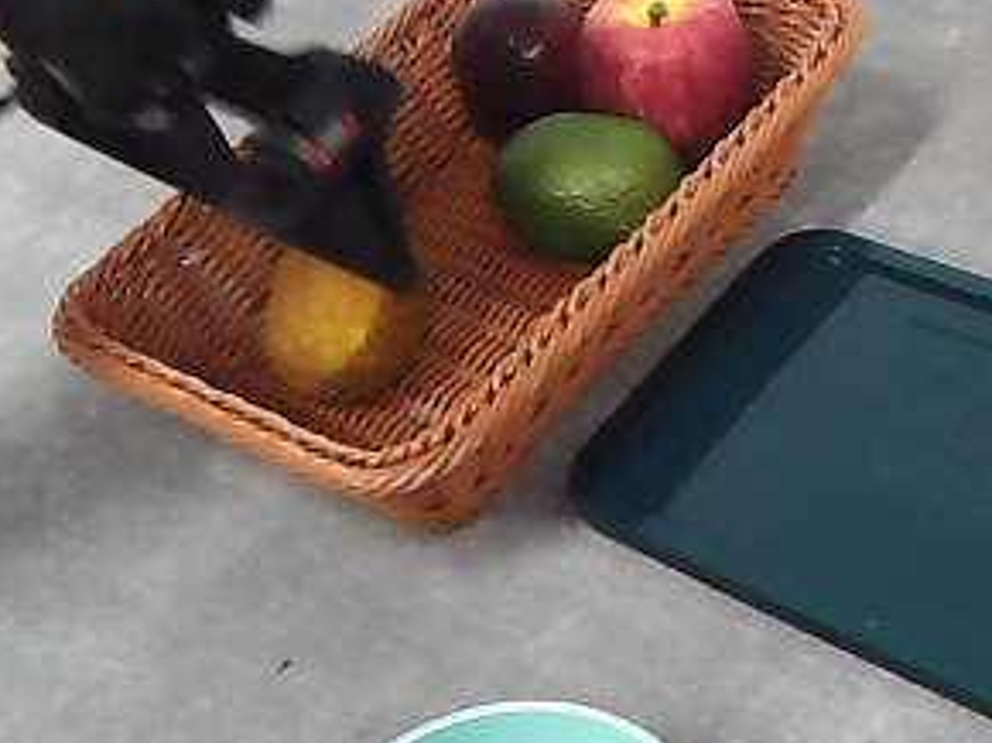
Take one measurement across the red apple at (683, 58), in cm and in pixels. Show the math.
True size ~ 6.8 cm
Edge pixels: (591, 14), (751, 91)
Apparent size = sqrt((751 - 591)**2 + (91 - 14)**2) = 178 px
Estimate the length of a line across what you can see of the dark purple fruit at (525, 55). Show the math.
True size ~ 5.3 cm
Edge pixels: (457, 78), (577, 38)
Apparent size = sqrt((577 - 457)**2 + (78 - 38)**2) = 126 px
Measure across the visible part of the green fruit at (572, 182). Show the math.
True size ~ 6.0 cm
Edge pixels: (521, 234), (635, 120)
Apparent size = sqrt((635 - 521)**2 + (234 - 120)**2) = 161 px
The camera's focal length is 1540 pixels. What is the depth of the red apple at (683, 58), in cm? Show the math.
Distance = focal length * true size / apparent size = 1540 * 6.8 / 178 = 58.8 cm
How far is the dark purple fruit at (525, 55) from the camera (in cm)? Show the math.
Distance = focal length * true size / apparent size = 1540 * 5.3 / 126 = 64.8 cm
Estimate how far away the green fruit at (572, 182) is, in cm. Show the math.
Distance = focal length * true size / apparent size = 1540 * 6.0 / 161 = 57.4 cm
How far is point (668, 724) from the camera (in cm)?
47.4
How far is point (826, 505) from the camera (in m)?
0.51
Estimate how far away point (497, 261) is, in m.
0.61
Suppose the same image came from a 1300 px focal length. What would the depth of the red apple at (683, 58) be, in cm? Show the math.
Distance = focal length * true size / apparent size = 1300 * 6.8 / 178 = 49.7 cm
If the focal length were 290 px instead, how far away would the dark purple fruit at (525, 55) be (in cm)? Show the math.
Distance = focal length * true size / apparent size = 290 * 5.3 / 126 = 12.2 cm
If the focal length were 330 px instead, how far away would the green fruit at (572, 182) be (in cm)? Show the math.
Distance = focal length * true size / apparent size = 330 * 6.0 / 161 = 12.3 cm
